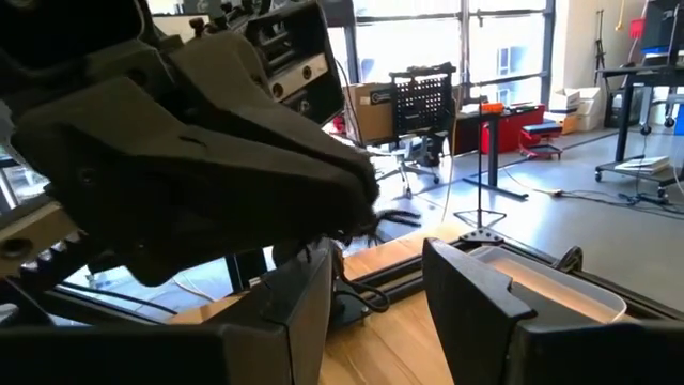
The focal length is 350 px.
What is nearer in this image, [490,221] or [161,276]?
[161,276]

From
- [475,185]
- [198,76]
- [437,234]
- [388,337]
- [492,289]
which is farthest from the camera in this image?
[475,185]

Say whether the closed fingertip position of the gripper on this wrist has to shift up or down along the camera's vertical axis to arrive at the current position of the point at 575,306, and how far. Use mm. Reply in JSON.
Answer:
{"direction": "down", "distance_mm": 150}

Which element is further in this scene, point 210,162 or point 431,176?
point 431,176

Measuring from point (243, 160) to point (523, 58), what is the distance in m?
5.396

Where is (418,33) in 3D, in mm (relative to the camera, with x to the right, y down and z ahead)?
(794, -1805, 3935)

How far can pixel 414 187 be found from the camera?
11.765ft

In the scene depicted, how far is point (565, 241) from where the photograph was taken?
2338mm

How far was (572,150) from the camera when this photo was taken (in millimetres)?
4267

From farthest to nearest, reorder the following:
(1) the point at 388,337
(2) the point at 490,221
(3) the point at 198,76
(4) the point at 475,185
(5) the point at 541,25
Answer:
(5) the point at 541,25, (4) the point at 475,185, (2) the point at 490,221, (1) the point at 388,337, (3) the point at 198,76

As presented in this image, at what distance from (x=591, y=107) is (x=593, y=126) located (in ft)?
0.997

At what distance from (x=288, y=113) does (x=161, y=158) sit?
34 mm

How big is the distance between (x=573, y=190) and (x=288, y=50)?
141.26 inches

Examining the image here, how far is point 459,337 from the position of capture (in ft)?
0.261

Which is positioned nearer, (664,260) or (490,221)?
(664,260)

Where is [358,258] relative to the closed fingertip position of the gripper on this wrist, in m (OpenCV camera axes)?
(0.009, 0.112, 0.579)

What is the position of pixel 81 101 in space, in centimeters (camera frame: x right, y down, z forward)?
(-6.8, -2.3, 8.7)

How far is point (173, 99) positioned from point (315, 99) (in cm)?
7.8

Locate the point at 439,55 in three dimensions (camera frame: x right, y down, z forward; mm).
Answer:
(1082, -1629, 4107)

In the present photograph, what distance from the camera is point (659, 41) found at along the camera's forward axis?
302.6 centimetres

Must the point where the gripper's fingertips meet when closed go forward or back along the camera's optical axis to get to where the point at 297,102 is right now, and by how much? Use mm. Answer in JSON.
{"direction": "forward", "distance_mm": 58}

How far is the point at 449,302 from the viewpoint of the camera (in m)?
0.084

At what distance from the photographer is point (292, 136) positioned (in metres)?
0.084

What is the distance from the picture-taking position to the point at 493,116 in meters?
2.859

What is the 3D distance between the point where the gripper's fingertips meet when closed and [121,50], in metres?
0.105

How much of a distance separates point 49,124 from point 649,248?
2866mm

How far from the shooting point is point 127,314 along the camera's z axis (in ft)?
1.316
